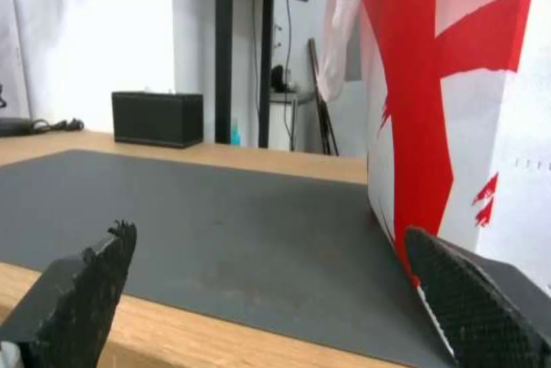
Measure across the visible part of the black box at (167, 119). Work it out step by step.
Physical span ≈ 22.8 cm
Endpoints: (113, 117), (203, 121)
Apparent span = √((203 - 113)² + (121 - 117)²) = 90 px
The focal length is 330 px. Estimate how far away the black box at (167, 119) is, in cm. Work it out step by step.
Distance = focal length × physical span / apparent span = 330 × 22.8 / 90 = 83.6 cm
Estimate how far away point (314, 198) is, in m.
0.50
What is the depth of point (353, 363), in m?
0.22
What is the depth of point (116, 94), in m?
0.81
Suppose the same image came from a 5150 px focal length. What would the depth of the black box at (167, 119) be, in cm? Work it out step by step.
Distance = focal length × physical span / apparent span = 5150 × 22.8 / 90 = 1304.7 cm
